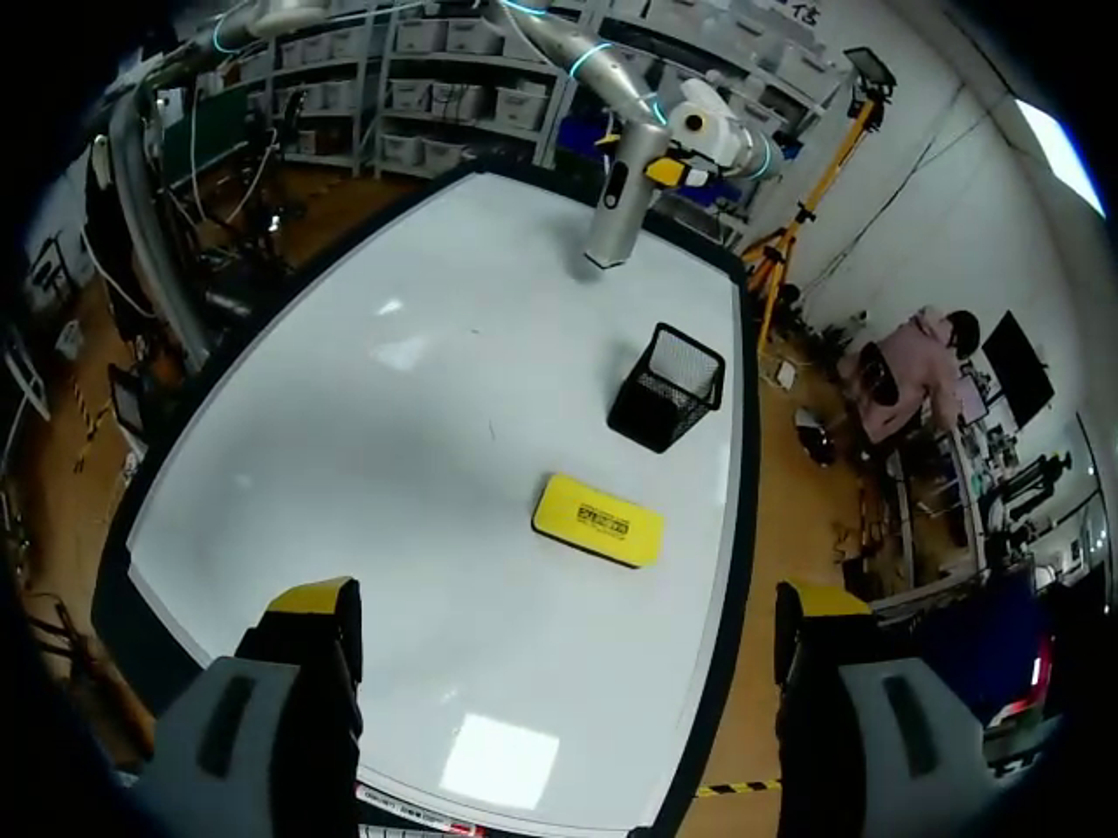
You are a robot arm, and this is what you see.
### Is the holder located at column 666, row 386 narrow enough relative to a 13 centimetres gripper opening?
Yep

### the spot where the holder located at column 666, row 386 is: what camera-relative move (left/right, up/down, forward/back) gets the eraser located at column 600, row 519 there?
5.7 centimetres to the right, 11.2 centimetres up, 0.4 centimetres forward

